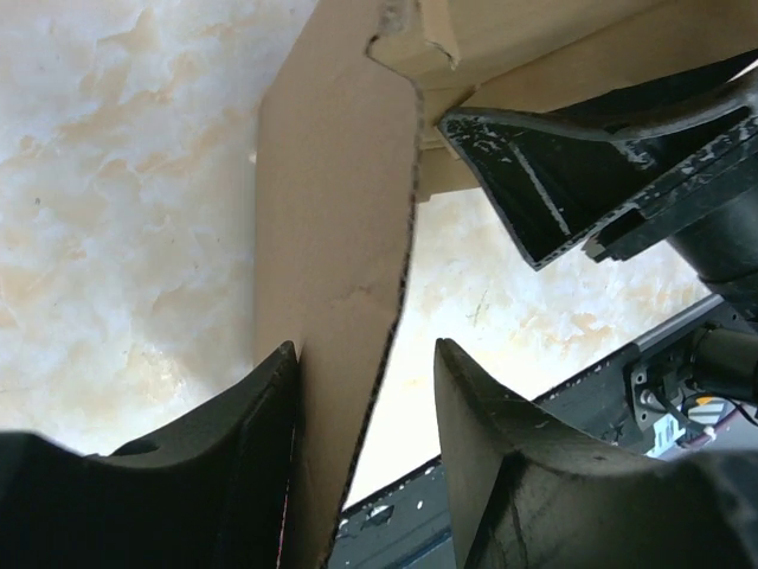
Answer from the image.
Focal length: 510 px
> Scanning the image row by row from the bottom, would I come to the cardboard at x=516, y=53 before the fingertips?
no
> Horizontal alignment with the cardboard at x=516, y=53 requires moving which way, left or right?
right
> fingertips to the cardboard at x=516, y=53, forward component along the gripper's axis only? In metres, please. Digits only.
0.110
